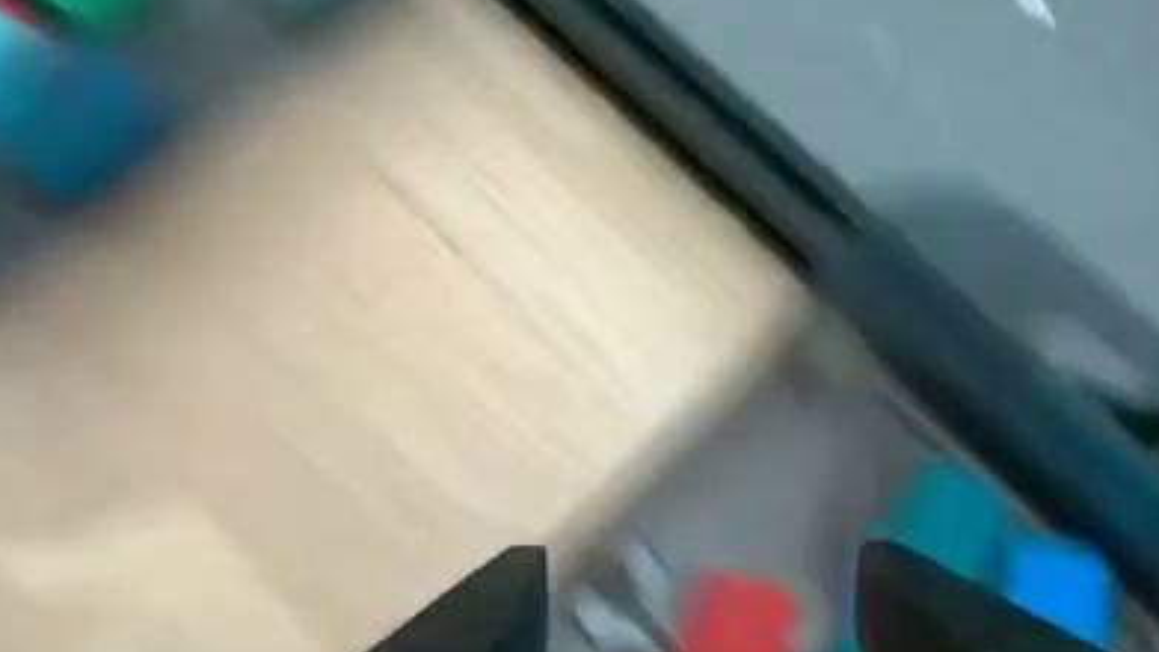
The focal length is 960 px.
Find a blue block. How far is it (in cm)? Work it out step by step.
Location: (1056, 567)
Edge pixels: (1012, 561), (1115, 606)
Span in the image = √((1115 − 1012)² + (606 − 561)²) = 112 px
True span ≈ 2.6 cm
Distance from the camera = focal length × true span / span in the image = 960 × 2.6 / 112 = 22.3 cm
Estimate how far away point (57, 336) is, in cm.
25.3
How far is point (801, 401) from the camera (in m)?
0.251
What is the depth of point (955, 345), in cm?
22.4
